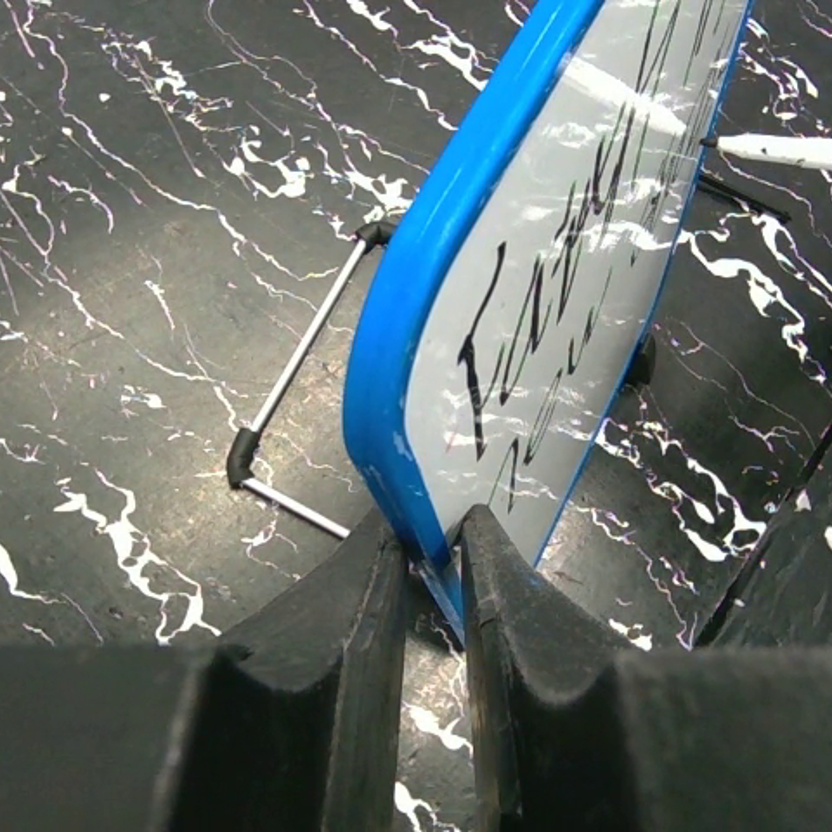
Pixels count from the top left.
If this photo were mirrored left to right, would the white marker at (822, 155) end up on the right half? no
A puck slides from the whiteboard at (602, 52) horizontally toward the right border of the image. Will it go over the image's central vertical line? no
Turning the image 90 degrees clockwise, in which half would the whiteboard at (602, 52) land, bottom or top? bottom
